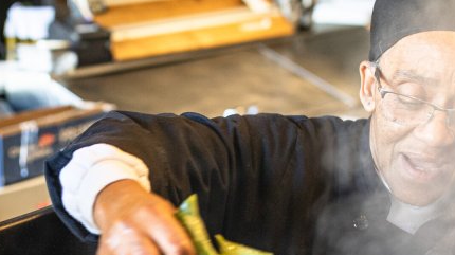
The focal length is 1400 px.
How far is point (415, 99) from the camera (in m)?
1.53
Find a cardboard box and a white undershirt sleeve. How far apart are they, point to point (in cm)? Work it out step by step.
Cardboard box: pixel (19, 142), depth ≈ 238.4 cm
White undershirt sleeve: pixel (95, 178), depth ≈ 133.6 cm
Offset across the image ≈ 22.1 cm
Depth offset = 238.4 - 133.6 = 104.8 cm
Distance = sqrt(offset across the image^2 + depth offset^2) = sqrt(22.1^2 + 104.8^2) = 107.1 cm
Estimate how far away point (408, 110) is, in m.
1.54
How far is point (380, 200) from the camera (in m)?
1.62
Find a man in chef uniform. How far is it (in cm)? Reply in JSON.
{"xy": [367, 224], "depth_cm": 162.4}
